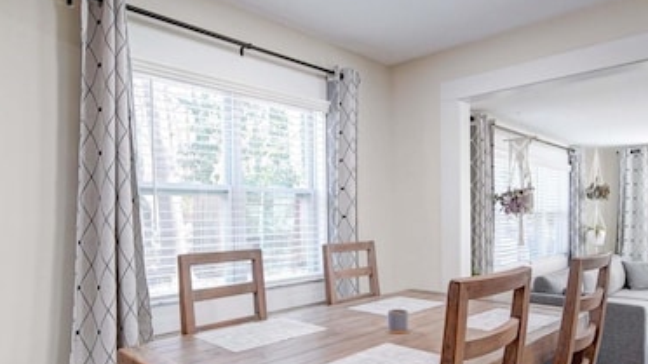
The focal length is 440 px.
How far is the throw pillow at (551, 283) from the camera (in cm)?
400.6
